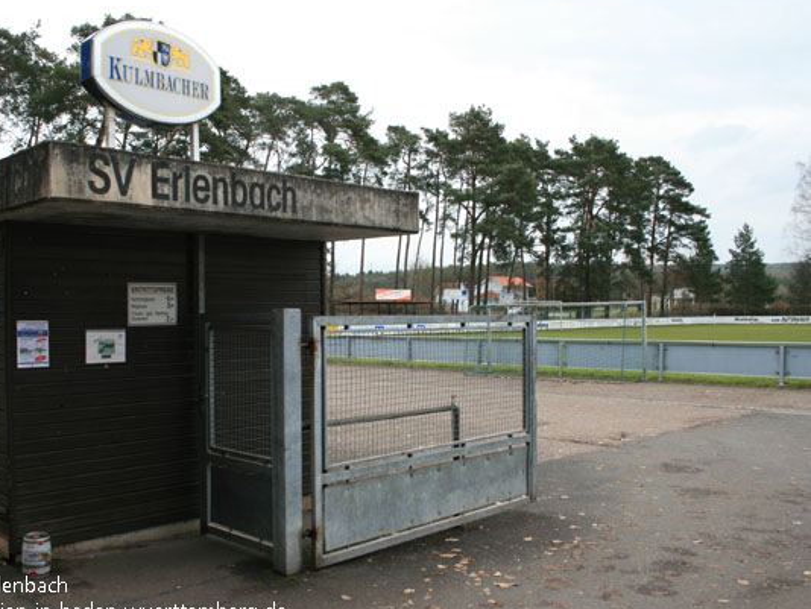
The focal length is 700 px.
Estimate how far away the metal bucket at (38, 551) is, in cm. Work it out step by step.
Edge pixels: (36, 530), (36, 577)
Physical span ≈ 32.5 cm
Span in pixels = 577 - 530 = 47 px
Distance from the camera = focal length · physical span / span in pixels = 700 · 32.5 / 47 = 484.0 cm
